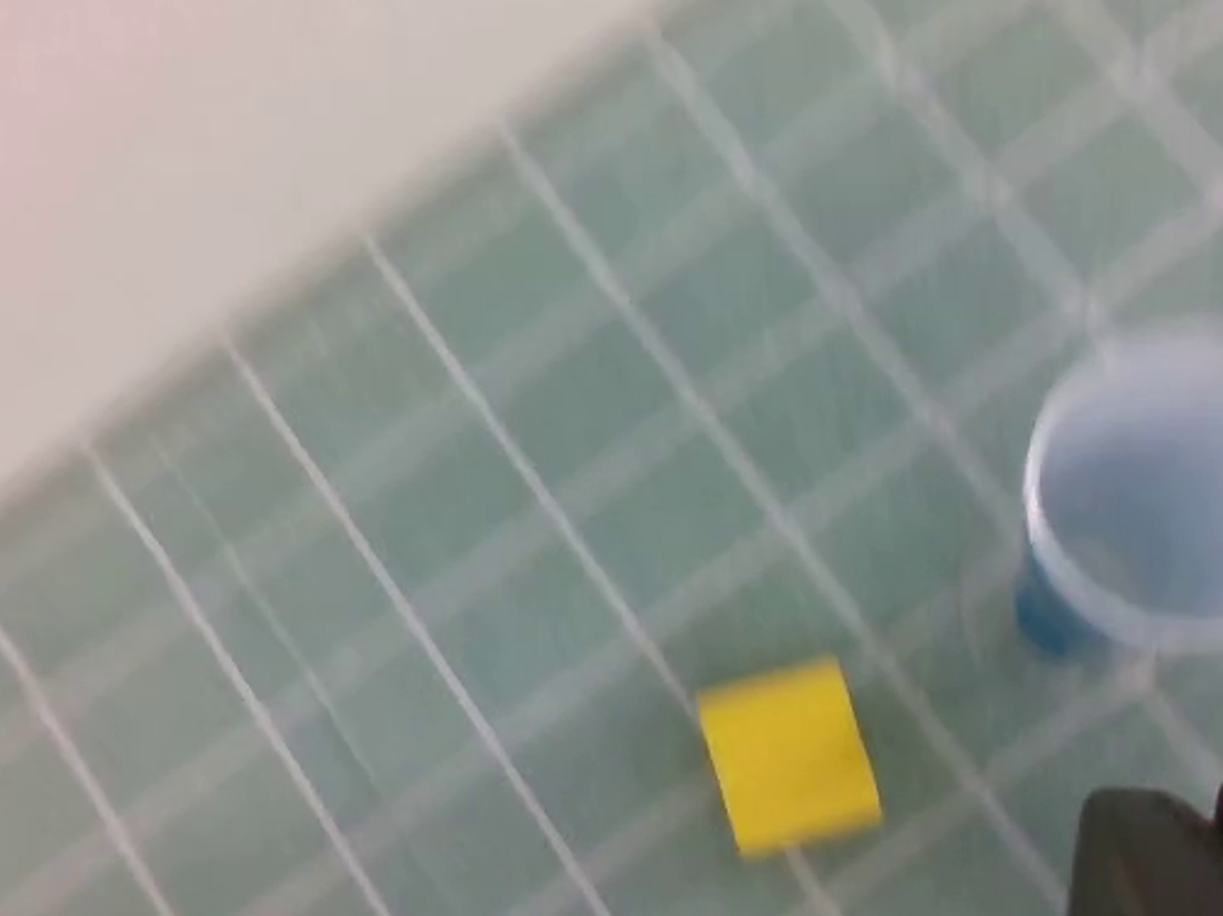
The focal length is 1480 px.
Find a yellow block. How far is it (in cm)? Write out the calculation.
Location: (782, 736)
Edge pixels: (766, 675), (812, 835)
Apparent size = sqrt((812 - 766)**2 + (835 - 675)**2) = 166 px
Actual size ~ 4.0 cm
Depth = focal length * actual size / apparent size = 1480 * 4.0 / 166 = 35.7 cm
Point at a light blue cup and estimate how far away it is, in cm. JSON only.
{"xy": [1204, 494], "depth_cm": 30.4}
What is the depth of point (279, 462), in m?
0.43
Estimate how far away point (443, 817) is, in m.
0.40
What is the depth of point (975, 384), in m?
0.41
